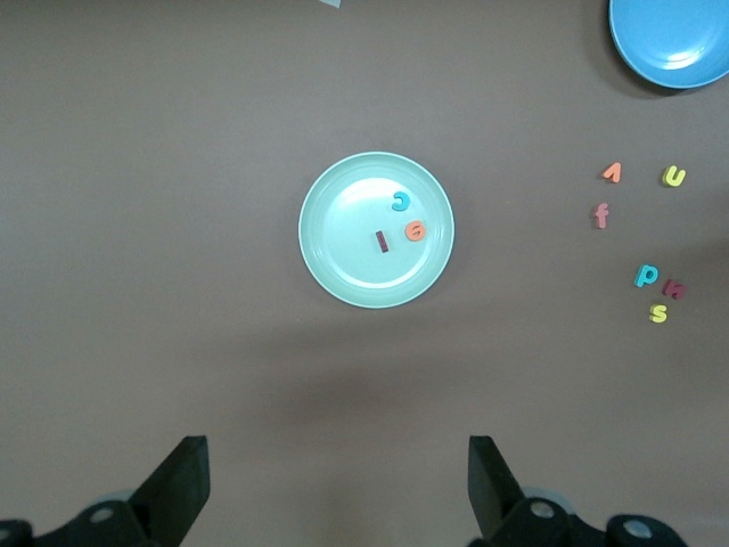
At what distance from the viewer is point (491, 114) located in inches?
22.58

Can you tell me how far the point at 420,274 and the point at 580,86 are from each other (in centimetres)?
32.3

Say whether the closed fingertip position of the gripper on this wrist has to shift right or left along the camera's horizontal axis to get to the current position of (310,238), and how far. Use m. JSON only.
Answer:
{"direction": "left", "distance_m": 0.064}

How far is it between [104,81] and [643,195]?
72.0 centimetres

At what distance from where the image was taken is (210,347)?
1.965 feet

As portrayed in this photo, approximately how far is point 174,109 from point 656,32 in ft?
2.057

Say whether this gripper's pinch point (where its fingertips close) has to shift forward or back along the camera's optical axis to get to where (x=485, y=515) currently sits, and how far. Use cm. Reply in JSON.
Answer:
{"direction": "back", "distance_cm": 3.7}

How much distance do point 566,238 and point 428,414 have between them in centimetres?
30.8

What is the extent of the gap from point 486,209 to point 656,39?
30.6 centimetres

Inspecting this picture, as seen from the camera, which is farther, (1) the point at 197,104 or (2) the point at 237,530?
(2) the point at 237,530

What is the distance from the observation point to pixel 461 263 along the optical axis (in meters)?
0.597

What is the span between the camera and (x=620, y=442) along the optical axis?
64.0 centimetres

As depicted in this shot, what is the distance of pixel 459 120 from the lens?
573 mm

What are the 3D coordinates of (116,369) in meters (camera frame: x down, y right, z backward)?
(0.125, -0.343, -0.598)

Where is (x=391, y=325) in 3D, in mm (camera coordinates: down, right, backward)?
(64, 32, -604)

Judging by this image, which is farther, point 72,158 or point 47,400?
point 47,400

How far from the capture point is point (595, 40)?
0.567m

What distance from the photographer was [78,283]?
58.1 cm

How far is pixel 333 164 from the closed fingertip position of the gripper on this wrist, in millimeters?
452

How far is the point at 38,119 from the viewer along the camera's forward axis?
55.4 cm

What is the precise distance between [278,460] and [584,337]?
0.466 metres

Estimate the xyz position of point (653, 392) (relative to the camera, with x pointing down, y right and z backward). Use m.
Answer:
(0.165, 0.412, -0.632)

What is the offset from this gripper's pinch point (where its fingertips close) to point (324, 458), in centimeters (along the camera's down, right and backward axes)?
(19.4, -5.2, -46.1)

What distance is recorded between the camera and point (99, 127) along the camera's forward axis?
55.7 centimetres
